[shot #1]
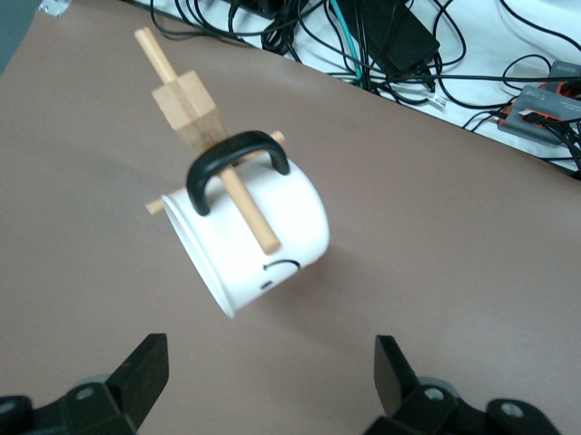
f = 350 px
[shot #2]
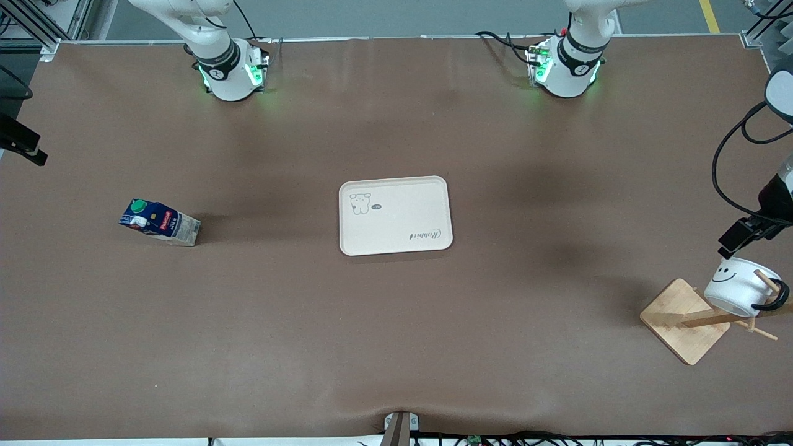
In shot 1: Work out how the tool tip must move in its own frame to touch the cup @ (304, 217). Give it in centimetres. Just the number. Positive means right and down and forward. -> 1.7, -5.9, 6.7
